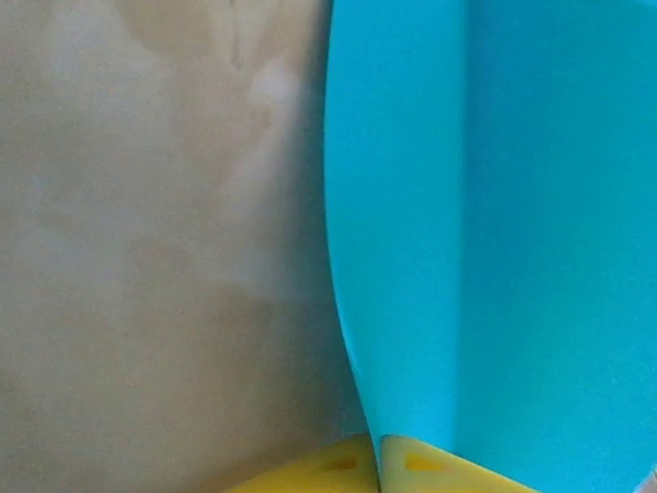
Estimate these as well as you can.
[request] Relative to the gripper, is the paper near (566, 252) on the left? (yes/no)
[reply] No
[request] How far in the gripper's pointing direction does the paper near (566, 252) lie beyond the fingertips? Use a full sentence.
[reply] The approach-axis offset between the TCP and the paper near (566, 252) is 2.0 cm.
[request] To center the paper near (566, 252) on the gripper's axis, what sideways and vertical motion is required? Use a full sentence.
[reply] The alignment correction needed for the paper near (566, 252) in the tool frame is 3.3 cm right and 3.1 cm up.
